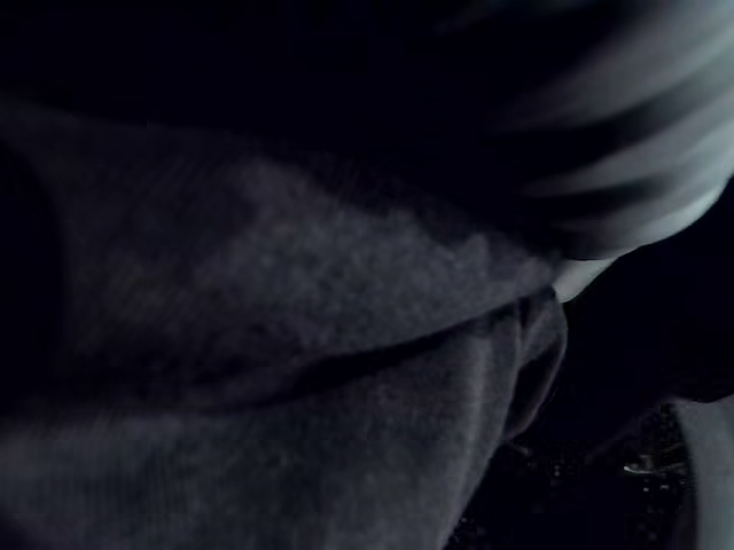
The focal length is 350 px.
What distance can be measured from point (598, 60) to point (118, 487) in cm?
10.3

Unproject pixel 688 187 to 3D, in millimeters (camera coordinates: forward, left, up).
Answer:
(65, -59, 19)

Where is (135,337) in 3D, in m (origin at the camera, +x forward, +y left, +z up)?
(0.069, 0.048, -0.010)

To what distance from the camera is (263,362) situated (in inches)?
2.70

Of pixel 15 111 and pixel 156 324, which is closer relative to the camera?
pixel 15 111

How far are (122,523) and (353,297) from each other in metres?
0.058

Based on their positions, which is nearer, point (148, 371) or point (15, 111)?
point (15, 111)

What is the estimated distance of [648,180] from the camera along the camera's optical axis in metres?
0.060

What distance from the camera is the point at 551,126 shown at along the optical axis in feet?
0.169

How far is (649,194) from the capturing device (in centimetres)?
6.4

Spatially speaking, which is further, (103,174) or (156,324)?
(156,324)

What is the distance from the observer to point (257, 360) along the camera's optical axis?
2.67 inches

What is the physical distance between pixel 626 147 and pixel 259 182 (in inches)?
2.27

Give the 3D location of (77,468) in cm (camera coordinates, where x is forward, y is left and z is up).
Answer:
(6.2, 5.4, -3.3)

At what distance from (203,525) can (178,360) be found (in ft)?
0.105

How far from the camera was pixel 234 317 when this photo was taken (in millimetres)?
59

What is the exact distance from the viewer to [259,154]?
0.164 ft

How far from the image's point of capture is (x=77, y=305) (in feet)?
0.164

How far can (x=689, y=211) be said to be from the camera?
0.226ft

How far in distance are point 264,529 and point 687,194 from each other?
0.348 feet
